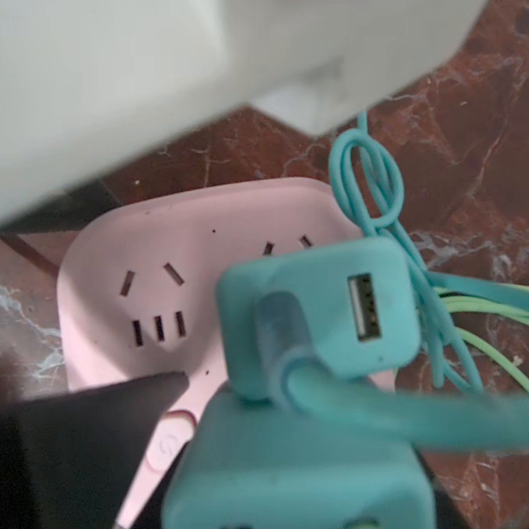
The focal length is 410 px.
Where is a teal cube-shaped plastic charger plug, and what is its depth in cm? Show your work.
Pixel: (282, 479)
Edges: (168, 488), (430, 488)
Size in pixels = 430 - 168 = 262 px
Real size ≈ 3.8 cm
Depth = focal length · real size / size in pixels = 410 · 3.8 / 262 = 5.9 cm
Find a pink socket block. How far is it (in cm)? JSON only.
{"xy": [145, 262], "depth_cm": 12.2}
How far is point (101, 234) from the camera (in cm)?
12.0
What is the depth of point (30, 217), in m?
0.117
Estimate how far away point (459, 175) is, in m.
0.167
